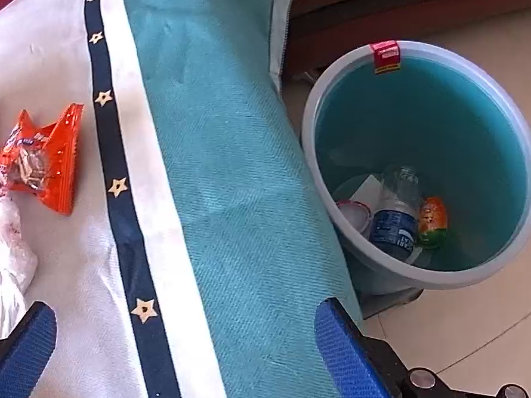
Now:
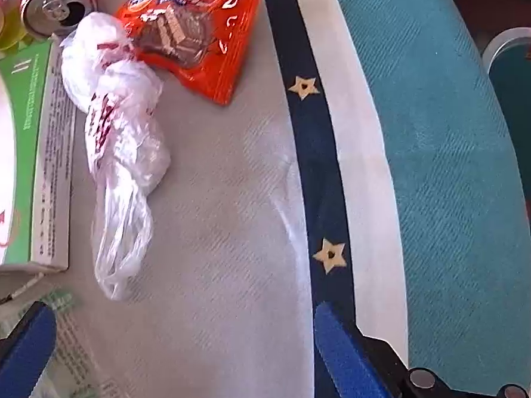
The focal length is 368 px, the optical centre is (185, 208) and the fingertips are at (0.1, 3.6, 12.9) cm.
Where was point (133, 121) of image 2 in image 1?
[1, 240]
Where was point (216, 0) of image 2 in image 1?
[51, 135]
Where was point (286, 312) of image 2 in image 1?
[121, 356]
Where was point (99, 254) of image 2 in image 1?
out of view
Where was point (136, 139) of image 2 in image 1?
[5, 251]
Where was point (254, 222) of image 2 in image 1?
[91, 295]
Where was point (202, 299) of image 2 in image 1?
[66, 354]
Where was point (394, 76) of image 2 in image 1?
[187, 157]
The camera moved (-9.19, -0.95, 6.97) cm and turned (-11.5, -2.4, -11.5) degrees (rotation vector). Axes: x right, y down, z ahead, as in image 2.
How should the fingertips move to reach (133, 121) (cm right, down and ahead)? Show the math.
In image 1: (1, 240)
Lens distortion: too large to triangulate
Depth by eye ~ 16.4 cm
Right of the camera = (x - centre x) * depth / focal length = (133 - 185) * 16.4 / 368 = -2.3 cm
Down from the camera = (y - centre y) * depth / focal length = (121 - 208) * 16.4 / 368 = -3.9 cm
Offset = (right, down, depth) - fingertips = (-2.3, -3.9, 16.4) - (0.1, 3.6, 12.9) = (-2.4, -7.5, 3.5) cm
If I closed now, would that point be between the fingertips? no
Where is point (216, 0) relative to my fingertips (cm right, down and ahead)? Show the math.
In image 1: (51, 135)
Lens distortion: too large to triangulate
Depth by eye ~ 18.1 cm
Right of the camera ~ 1.7 cm
Down from the camera ~ -11.6 cm
Offset = (right, down, depth) - fingertips = (1.7, -11.6, 18.1) - (0.1, 3.6, 12.9) = (1.6, -15.2, 5.2) cm
If I closed now, would that point be between the fingertips? no
